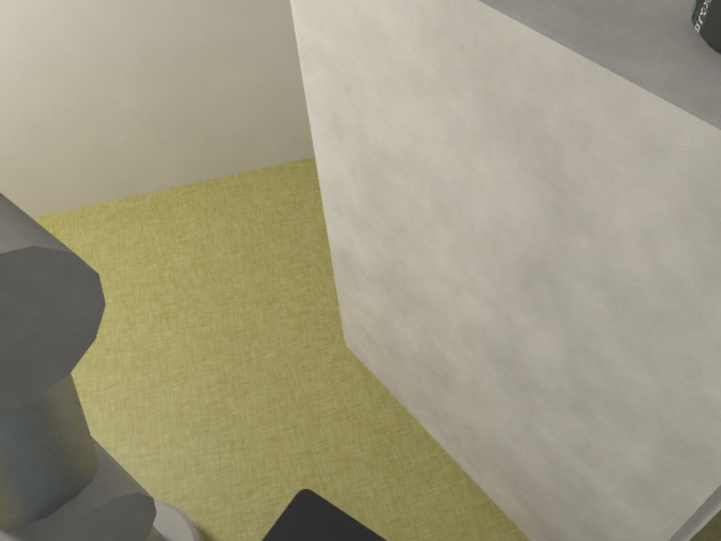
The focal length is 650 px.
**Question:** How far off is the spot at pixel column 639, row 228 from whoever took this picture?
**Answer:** 28.8 centimeters

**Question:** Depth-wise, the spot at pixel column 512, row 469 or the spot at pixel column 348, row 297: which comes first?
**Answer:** the spot at pixel column 512, row 469

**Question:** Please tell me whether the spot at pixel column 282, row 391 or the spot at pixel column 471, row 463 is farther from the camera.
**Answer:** the spot at pixel column 282, row 391

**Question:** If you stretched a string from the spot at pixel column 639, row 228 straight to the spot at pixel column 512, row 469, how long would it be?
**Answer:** 33.6 centimeters

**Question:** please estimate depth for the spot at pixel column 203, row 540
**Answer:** 63.9 centimeters

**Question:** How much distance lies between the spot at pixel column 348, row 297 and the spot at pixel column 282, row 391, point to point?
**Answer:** 14.7 centimeters

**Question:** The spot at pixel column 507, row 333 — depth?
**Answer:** 44.2 centimeters

